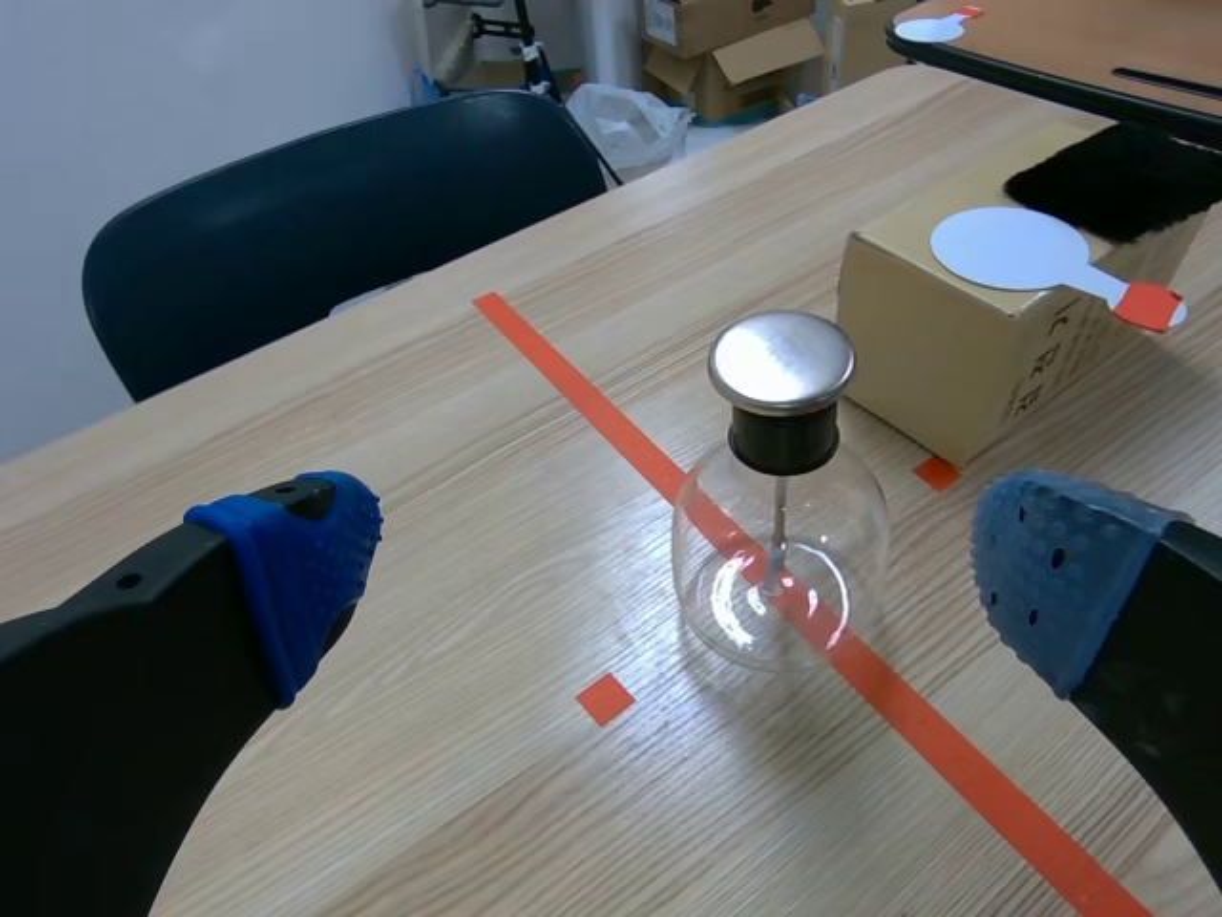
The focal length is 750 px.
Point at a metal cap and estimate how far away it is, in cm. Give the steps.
Location: (778, 363)
Edge pixels: (709, 363), (854, 363)
Apparent span = 854 − 709 = 145 px
Physical span ≈ 4.7 cm
Depth = focal length × physical span / apparent span = 750 × 4.7 / 145 = 24.3 cm
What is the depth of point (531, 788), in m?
0.314
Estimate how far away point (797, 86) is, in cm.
212.1
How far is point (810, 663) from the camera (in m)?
0.322
